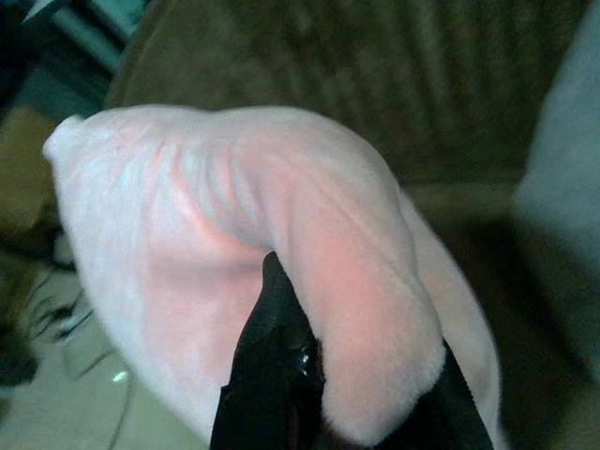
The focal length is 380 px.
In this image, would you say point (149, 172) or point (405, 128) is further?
point (405, 128)

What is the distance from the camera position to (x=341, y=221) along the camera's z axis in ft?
0.206

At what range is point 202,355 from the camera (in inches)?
4.89

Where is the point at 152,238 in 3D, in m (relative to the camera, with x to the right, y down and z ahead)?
(-0.057, 0.006, 0.144)

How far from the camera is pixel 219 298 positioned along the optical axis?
11.9 cm

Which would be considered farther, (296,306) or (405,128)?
(405,128)

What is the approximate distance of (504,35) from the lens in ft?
1.040

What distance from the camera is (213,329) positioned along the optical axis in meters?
0.122

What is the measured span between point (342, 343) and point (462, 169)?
0.431 m

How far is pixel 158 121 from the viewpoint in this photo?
0.596 ft

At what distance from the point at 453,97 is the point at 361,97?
9.3 centimetres

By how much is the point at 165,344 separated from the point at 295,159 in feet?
0.328

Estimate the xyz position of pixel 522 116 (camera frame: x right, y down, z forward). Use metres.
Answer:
(0.208, -0.100, 0.354)

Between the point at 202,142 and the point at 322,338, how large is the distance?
8.6 cm

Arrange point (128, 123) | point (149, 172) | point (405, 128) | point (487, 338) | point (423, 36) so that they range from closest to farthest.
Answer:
point (487, 338) → point (149, 172) → point (128, 123) → point (423, 36) → point (405, 128)

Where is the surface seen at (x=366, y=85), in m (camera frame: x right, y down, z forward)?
(0.068, -0.145, 0.399)

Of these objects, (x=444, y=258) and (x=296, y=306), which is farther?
(x=444, y=258)

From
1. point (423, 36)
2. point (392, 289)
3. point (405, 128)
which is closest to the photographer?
point (392, 289)

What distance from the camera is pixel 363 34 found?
0.367 meters

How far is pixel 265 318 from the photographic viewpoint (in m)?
0.066

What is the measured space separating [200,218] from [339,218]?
0.067 metres

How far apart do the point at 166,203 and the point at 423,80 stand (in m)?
0.320

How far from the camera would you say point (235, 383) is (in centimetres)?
6.0
